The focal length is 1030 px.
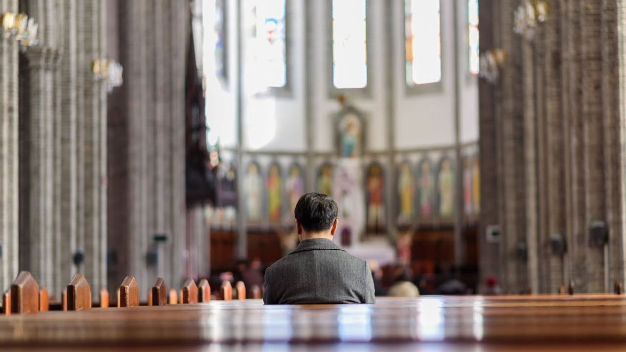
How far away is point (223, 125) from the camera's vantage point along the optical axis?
3256 cm

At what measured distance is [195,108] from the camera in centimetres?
2566

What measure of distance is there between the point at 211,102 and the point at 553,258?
621 inches

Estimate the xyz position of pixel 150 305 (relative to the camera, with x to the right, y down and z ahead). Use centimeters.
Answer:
(-75, 60, 474)

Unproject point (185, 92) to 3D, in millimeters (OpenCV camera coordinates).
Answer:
(-3186, -2098, 25656)

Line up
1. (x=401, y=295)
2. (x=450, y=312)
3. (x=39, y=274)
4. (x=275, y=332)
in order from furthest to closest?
(x=39, y=274) → (x=401, y=295) → (x=450, y=312) → (x=275, y=332)

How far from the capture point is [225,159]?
3234 centimetres

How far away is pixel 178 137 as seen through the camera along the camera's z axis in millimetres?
24766

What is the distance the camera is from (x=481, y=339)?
1782mm

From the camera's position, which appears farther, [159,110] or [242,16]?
[242,16]

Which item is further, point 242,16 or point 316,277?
point 242,16

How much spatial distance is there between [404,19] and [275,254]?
29.7 feet

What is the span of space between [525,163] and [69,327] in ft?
64.2

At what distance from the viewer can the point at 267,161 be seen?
3384 centimetres

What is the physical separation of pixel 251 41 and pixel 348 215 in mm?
6764

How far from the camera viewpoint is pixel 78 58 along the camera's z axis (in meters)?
19.7

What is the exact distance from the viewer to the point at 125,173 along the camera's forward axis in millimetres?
23703

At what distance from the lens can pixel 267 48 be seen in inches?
1375

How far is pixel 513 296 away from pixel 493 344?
541 centimetres

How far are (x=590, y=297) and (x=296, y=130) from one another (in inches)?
1150

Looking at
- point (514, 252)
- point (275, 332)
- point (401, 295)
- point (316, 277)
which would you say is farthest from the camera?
point (514, 252)

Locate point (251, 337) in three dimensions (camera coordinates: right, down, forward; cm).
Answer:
(-11, 30, 188)
